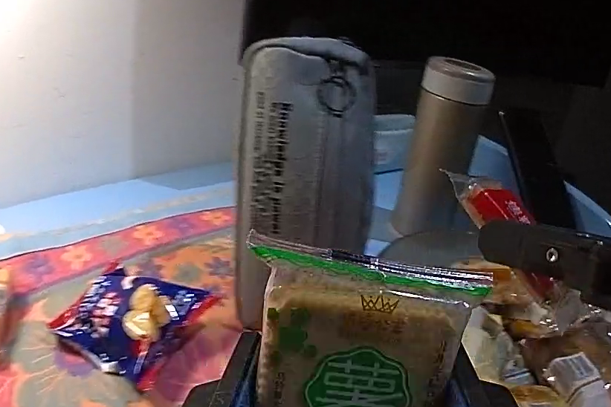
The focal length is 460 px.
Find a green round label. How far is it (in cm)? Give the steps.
Pixel: (358, 372)
Edge pixels: (306, 406), (408, 383)
Apparent size = √((408 − 306)² + (406 − 383)²) = 105 px
Real size ≈ 2.3 cm
Distance = focal length × real size / apparent size = 460 × 2.3 / 105 = 10.1 cm
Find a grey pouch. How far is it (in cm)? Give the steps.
Pixel: (303, 156)
Edge pixels: (235, 182), (373, 185)
Apparent size = √((373 − 235)² + (185 − 182)²) = 138 px
Real size ≈ 9.2 cm
Distance = focal length × real size / apparent size = 460 × 9.2 / 138 = 30.7 cm
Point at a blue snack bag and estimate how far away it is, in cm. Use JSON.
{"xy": [131, 313], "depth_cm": 28.2}
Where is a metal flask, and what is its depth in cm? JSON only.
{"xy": [443, 141], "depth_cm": 43.4}
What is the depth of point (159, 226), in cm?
42.4
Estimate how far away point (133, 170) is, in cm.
52.3
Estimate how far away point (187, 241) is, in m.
0.417
